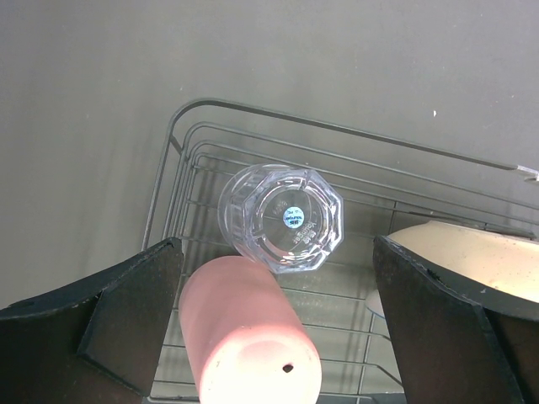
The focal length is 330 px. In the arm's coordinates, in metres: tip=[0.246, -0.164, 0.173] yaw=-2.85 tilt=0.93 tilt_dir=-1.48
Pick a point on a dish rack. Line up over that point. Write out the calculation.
Dish rack: pixel (393, 183)
Going straight down, the gripper lands at: (255, 237)
Error right in the picture ≈ 0.165 m
Error up in the picture ≈ 0.045 m
Picture right, in the arm's axes = (cos(yaw), sin(yaw)) = (cos(-2.85), sin(-2.85)) = (-0.958, -0.287)
Picture up, in the arm's axes = (-sin(yaw), cos(yaw)) = (0.287, -0.958)
Move = error right × picture right + error up × picture up = 0.165 × (-0.958, -0.287) + 0.045 × (0.287, -0.958) = (-0.145, -0.090) m
Target = tip + move = (0.246, -0.164) + (-0.145, -0.090) = (0.101, -0.254) m
Length of the move = √((-0.145)² + (-0.090)²) = 0.171 m
Lined up before the move (within 0.02 m)? 0.171 ≥ 0.02, so no
